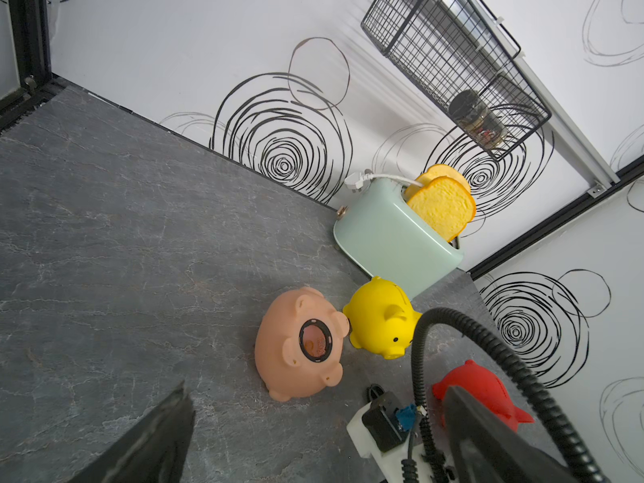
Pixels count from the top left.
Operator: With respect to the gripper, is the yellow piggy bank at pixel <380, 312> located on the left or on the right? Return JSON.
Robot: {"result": "right"}
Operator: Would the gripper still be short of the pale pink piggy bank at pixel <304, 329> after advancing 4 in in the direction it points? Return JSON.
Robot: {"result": true}
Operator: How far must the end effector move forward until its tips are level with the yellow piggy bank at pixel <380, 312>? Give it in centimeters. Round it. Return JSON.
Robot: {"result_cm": 26}
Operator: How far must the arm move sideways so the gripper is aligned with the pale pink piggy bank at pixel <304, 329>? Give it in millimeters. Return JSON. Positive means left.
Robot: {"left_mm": 13}
